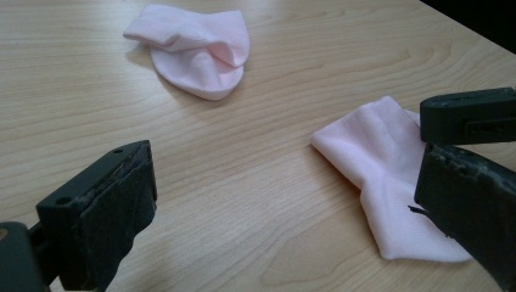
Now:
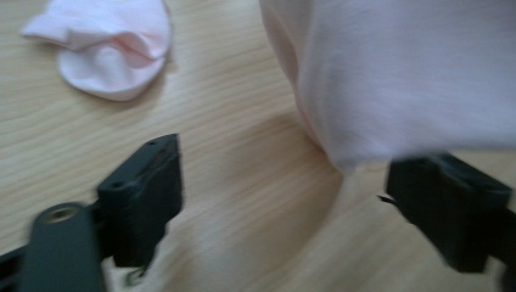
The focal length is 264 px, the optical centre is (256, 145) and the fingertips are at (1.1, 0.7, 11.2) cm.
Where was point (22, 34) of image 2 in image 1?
[124, 33]
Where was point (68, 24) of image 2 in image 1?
[168, 30]
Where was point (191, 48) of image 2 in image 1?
[263, 60]
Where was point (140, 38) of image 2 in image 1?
[229, 48]
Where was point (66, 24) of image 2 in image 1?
[166, 29]
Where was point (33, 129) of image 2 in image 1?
[142, 116]
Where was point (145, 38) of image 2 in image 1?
[231, 48]
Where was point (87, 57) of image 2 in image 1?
[181, 59]
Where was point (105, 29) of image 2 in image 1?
[205, 37]
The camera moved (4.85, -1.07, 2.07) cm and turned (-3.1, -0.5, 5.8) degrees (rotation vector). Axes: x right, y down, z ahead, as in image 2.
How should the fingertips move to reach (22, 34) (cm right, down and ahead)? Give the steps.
Match in image 1: (124, 33)
Lens distortion: small
With the camera's turn undone = (124, 33) rotated by (3.1, 0.5, -5.8) degrees = (112, 31)
Disparity in x = 112 - 22 = 90 px
Pixels from centre = 112 - 256 = -144 px
Depth = (focal length × move right - pixels from centre × move ahead) / disparity = (264 × 4.85 - (-144) × 2.07) / 90 = (1280.4 - (-298.08)) / 90 = 1578.48 / 90 = 17.5 cm
Right of the camera = (x - centre x) × depth / focal length = (22 - 256) × 17.5 / 264 = -15.5 cm
Down from the camera = (y - centre y) × depth / focal length = (34 - 145) × 17.5 / 264 = -7.4 cm
Offset = (right, down, depth) - fingertips = (-15.5, -7.4, 17.5) - (1.1, 0.7, 11.2) = (-16.6, -8.1, 6.3) cm
Is that point where the fingertips would close? no
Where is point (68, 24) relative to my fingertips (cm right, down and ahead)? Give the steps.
Match in image 1: (168, 30)
Lens distortion: small
With the camera's turn undone = (168, 30) rotated by (3.1, 0.5, -5.8) degrees = (156, 23)
Disparity in x = 156 - 68 = 88 px
Pixels from centre = 156 - 256 = -100 px
Depth = (focal length × move right - pixels from centre × move ahead) / disparity = (264 × 4.85 - (-100) × 2.07) / 88 = (1280.4 - (-207)) / 88 = 1487.4 / 88 = 16.9 cm
Right of the camera ≈ -12.2 cm
Down from the camera ≈ -7.8 cm
Offset = (right, down, depth) - fingertips = (-12.2, -7.8, 16.9) - (1.1, 0.7, 11.2) = (-13.3, -8.5, 5.7) cm
Is that point where the fingertips would close? no
